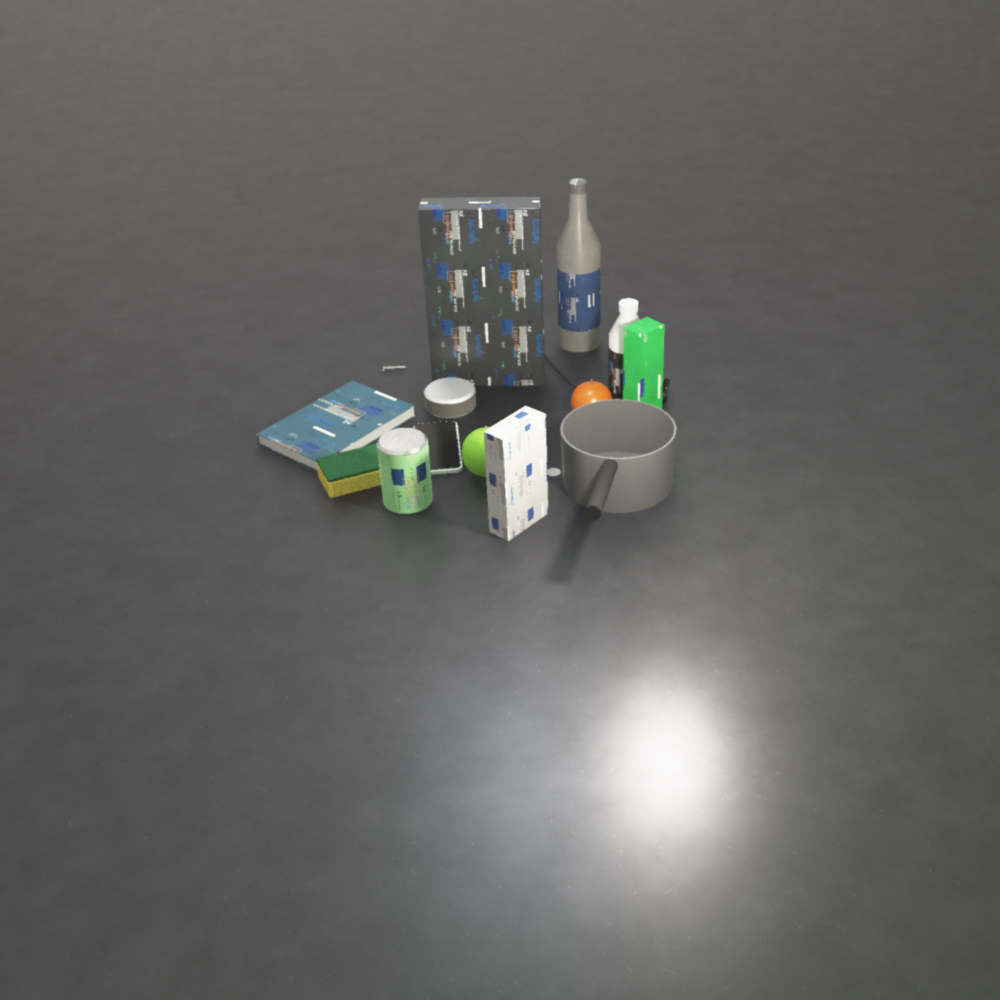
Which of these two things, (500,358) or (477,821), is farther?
(500,358)

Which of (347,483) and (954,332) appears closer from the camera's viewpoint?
(347,483)

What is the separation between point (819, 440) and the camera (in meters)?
2.021

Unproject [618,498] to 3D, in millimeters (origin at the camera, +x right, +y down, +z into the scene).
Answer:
(172, -2, 1867)

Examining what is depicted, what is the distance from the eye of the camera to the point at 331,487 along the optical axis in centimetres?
193.5

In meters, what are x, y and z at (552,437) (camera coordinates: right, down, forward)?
(0.084, -0.100, 2.064)

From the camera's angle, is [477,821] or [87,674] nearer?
[477,821]

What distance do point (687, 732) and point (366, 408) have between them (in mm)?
871

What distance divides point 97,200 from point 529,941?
2.308 metres

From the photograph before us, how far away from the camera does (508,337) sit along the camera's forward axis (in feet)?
7.076

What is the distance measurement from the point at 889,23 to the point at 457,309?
8.339 feet

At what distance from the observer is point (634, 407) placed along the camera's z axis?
1.964 metres

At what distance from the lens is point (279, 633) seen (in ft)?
5.542

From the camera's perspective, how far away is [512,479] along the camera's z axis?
1.789 meters

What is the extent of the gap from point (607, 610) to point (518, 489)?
0.226 meters

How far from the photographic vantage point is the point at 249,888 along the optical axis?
1.348 m

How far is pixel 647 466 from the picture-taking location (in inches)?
72.59

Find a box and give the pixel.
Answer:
(484,289)
